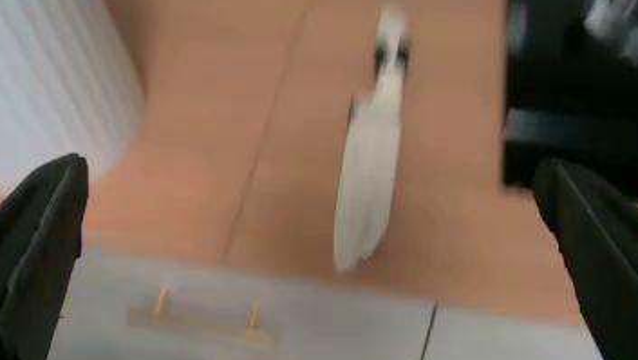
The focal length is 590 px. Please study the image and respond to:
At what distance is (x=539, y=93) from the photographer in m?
0.503

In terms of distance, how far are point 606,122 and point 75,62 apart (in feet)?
1.342

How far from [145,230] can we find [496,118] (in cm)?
29.4

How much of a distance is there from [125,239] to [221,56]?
0.645 ft

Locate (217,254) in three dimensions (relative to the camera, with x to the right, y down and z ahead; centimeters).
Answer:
(-7.7, 5.6, 43.8)

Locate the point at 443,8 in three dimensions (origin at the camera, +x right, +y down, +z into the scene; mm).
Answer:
(115, -160, 563)

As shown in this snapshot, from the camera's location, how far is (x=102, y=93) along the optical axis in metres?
0.442

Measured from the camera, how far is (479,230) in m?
0.439

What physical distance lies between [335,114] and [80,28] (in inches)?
8.32

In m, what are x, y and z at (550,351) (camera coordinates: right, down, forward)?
(0.200, 0.150, 0.528)

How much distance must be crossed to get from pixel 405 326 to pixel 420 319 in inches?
0.55

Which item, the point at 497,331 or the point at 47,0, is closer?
the point at 47,0

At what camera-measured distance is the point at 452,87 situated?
1.674 ft

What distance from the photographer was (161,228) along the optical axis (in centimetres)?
45.0

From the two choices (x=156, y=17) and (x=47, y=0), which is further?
(x=156, y=17)

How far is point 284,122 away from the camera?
0.499 meters

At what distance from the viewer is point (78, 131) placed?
439 millimetres

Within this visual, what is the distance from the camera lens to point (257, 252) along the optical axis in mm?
438

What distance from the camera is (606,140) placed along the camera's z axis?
474 mm

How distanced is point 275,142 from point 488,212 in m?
0.175
